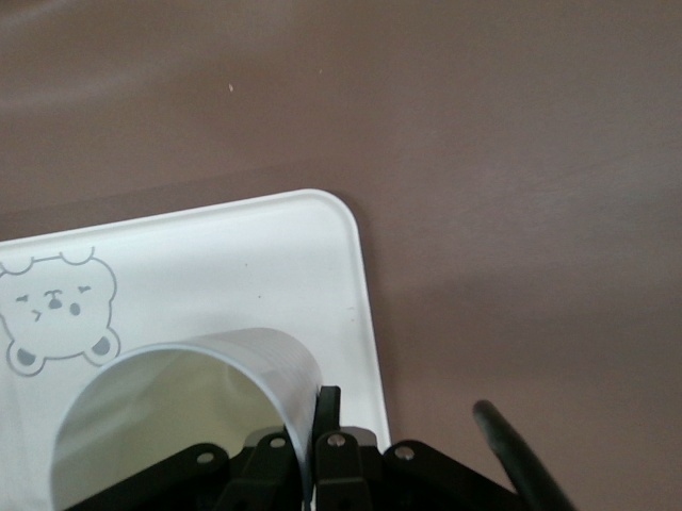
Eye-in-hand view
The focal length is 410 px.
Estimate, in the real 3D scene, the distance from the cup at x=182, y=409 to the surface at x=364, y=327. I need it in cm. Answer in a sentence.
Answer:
From the cup at x=182, y=409 to the surface at x=364, y=327 it is 14.0 cm.
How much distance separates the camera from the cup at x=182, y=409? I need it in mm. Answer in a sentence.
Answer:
Along the camera's viewing axis, the cup at x=182, y=409 is 174 mm out.
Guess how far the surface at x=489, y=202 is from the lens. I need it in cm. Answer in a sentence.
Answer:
The surface at x=489, y=202 is at a depth of 27.7 cm.
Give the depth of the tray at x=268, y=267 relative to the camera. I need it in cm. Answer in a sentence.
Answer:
The depth of the tray at x=268, y=267 is 29.2 cm.
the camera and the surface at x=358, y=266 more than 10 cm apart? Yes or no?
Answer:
yes
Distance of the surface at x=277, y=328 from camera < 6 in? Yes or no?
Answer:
no
